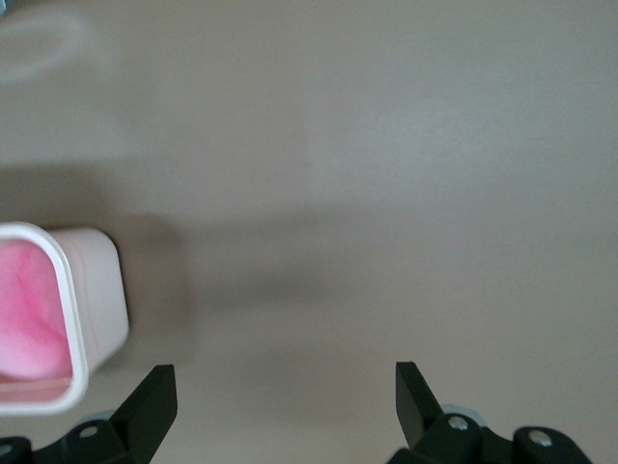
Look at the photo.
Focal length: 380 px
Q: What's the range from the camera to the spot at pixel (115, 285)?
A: 54.3 cm
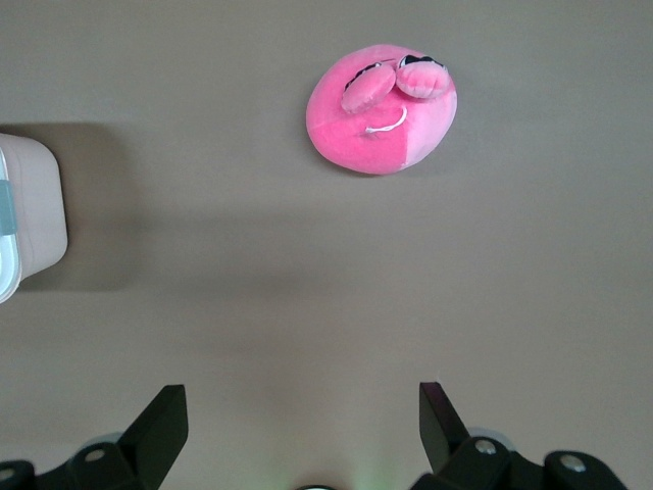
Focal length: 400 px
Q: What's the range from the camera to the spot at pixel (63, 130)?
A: 58.4 cm
